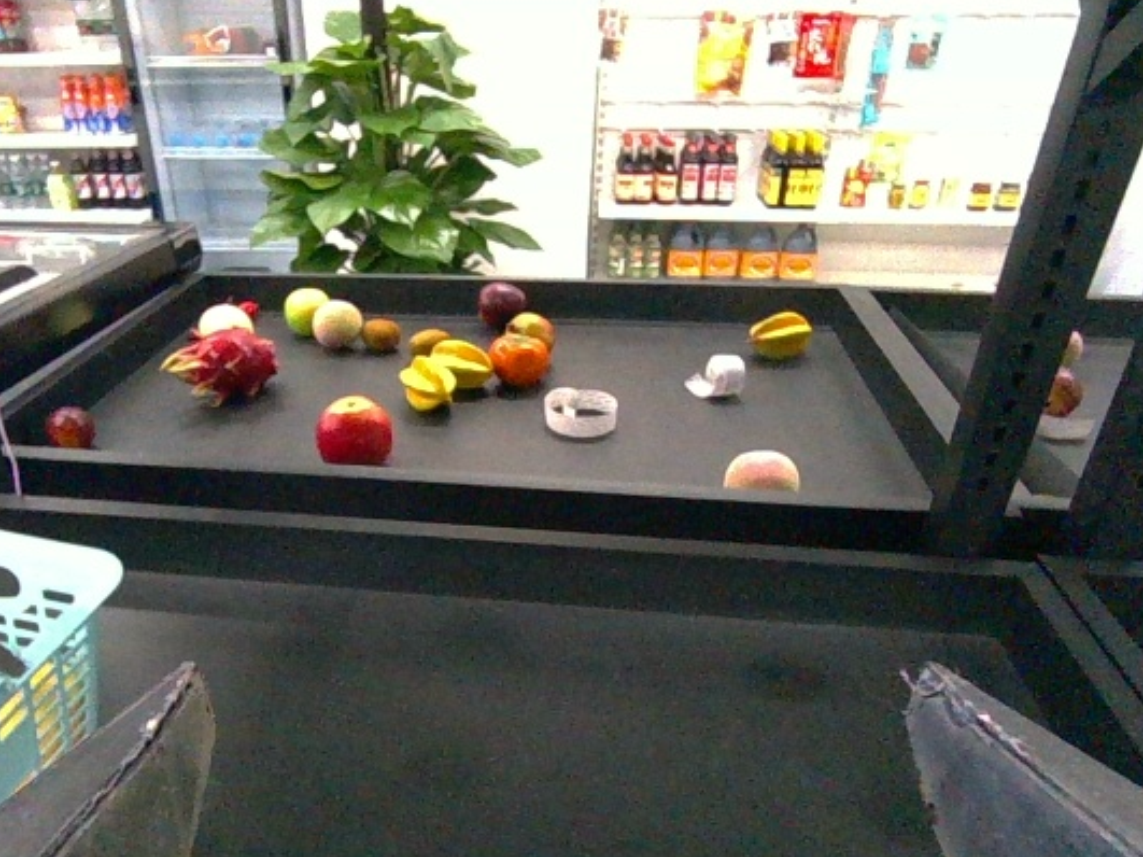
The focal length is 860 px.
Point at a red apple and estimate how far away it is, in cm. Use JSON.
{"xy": [351, 427], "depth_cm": 103.5}
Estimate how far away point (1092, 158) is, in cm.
59.4
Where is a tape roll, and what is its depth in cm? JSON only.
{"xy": [577, 412], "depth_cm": 115.6}
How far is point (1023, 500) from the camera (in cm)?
83.1
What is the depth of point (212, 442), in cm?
112.5
